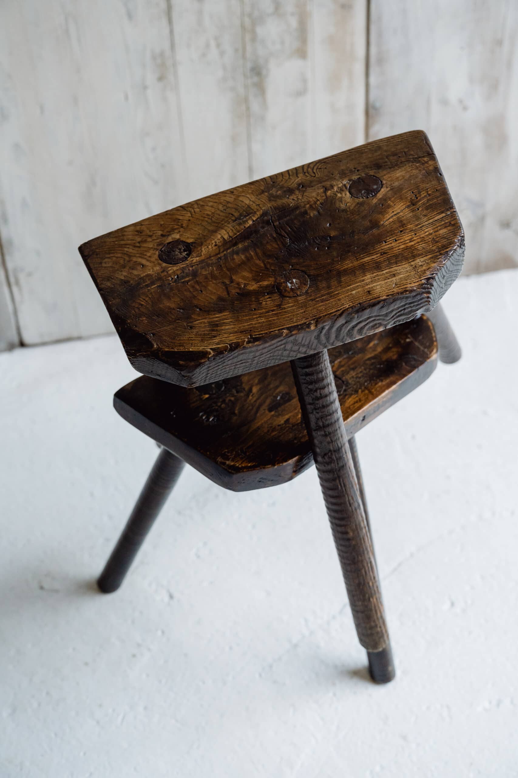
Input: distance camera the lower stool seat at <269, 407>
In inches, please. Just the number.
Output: 45.8
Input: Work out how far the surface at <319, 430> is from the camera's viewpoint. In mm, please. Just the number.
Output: 1063
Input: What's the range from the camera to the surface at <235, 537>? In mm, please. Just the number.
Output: 1442
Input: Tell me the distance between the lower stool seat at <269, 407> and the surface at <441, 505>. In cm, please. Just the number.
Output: 39.1
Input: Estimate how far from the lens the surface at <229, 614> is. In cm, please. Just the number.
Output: 134.4
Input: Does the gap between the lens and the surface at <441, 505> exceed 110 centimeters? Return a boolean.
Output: true
